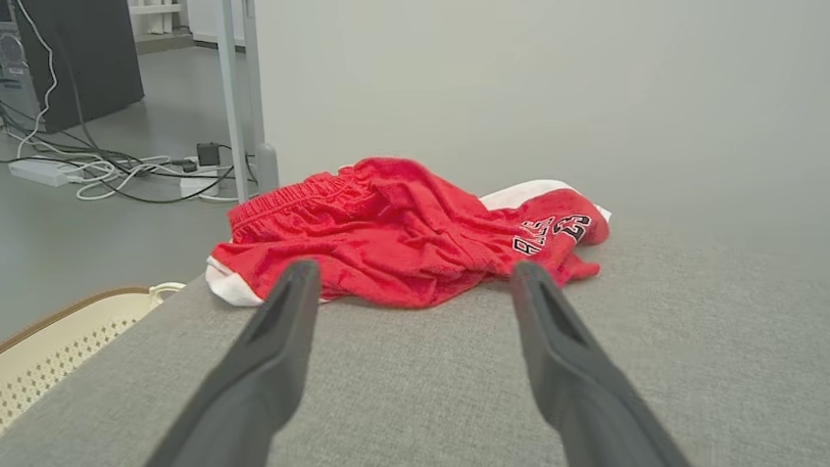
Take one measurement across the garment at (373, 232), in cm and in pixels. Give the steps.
True span ~ 30.5 cm
Endpoints: (231, 229), (607, 237)
Span in the image = sqrt((607 - 231)**2 + (237 - 229)**2) = 376 px
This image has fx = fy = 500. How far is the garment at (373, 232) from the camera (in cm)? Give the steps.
Depth = focal length * true span / span in the image = 500 * 30.5 / 376 = 40.6 cm
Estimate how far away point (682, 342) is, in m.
0.307
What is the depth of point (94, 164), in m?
1.516
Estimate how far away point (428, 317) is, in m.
0.326
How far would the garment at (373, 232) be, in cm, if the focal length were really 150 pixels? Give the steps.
Depth = focal length * true span / span in the image = 150 * 30.5 / 376 = 12.2 cm
